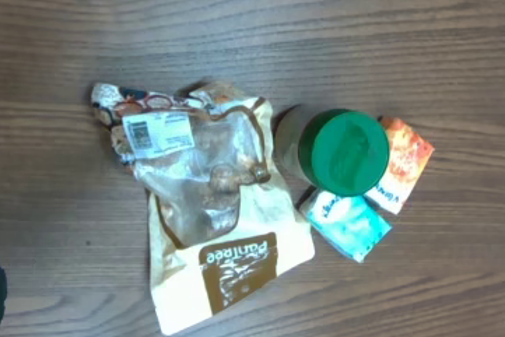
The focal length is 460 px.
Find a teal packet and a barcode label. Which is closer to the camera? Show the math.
Teal packet: at (343, 218), depth: about 40.6 cm
Barcode label: at (157, 130), depth: about 34.6 cm
Comparison: 34.6 < 40.6
Closer to the camera: barcode label
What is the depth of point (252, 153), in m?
0.381
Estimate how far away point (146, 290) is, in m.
0.399
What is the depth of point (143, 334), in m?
0.402
